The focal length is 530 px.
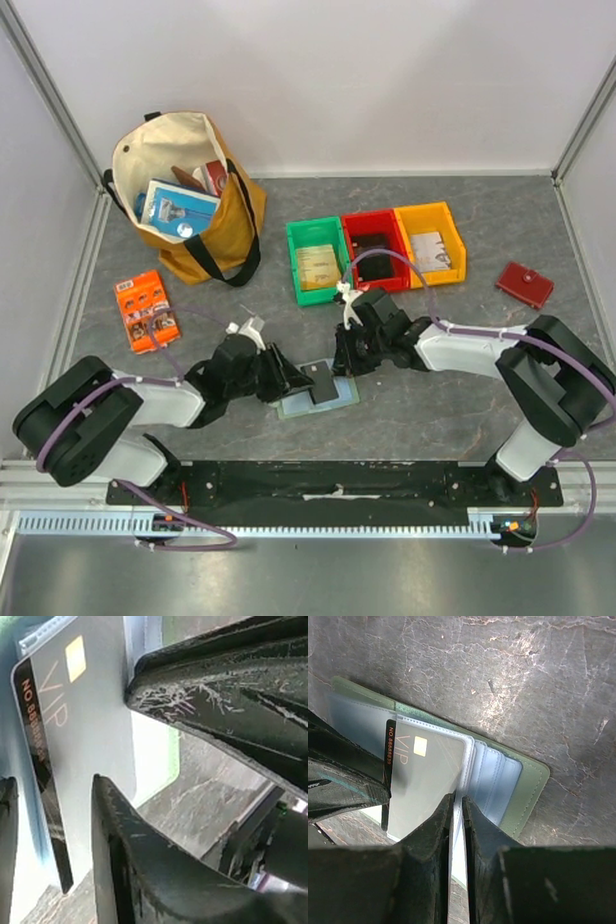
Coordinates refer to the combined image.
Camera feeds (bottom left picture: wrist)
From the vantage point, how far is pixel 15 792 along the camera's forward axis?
0.456 feet

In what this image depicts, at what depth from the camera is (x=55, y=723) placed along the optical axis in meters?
0.15

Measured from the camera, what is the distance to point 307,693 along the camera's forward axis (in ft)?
0.54

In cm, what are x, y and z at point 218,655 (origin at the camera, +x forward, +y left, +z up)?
(16.7, -2.0, 3.6)

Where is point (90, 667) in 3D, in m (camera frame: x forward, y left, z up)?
(0.159, 0.020, 0.032)

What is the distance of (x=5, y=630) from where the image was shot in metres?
0.13

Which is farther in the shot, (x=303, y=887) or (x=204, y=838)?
(x=303, y=887)

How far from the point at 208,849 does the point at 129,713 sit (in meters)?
0.21

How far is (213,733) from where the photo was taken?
0.596ft

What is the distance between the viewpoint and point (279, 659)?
156 mm

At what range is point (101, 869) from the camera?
0.12 meters

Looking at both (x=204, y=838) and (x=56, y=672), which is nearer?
(x=56, y=672)

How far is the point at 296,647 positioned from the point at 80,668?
0.203ft

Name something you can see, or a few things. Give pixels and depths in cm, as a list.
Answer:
- grey VIP card (85,710): 16.4 cm

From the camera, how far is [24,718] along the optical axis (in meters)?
0.14

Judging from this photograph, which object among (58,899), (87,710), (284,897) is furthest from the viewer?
(58,899)

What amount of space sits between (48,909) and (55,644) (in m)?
0.11

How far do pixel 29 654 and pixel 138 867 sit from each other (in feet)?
0.23
